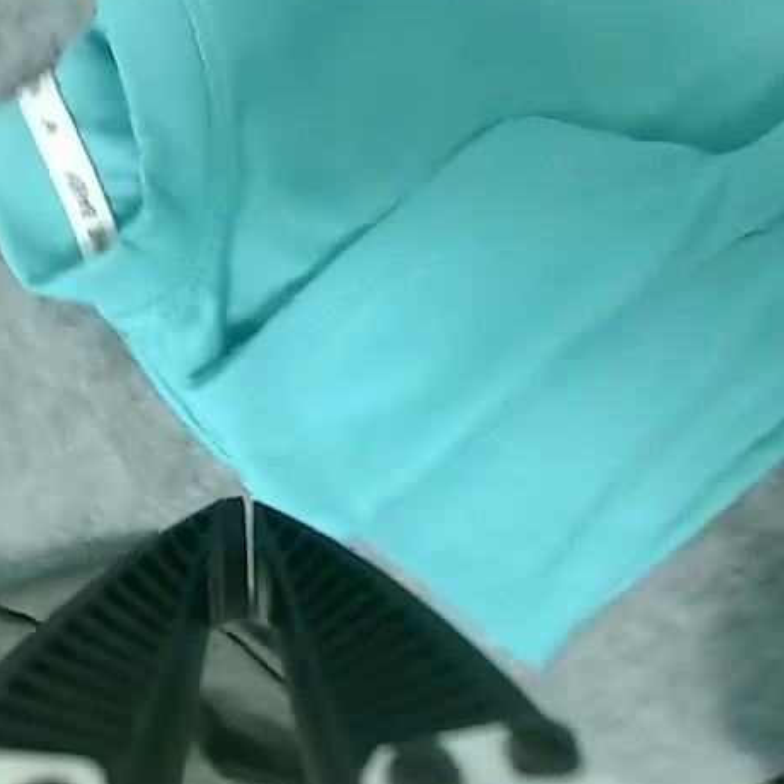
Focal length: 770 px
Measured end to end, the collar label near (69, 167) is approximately 4.5 centimetres.
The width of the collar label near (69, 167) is 1.2 centimetres.
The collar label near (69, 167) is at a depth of 19.6 centimetres.
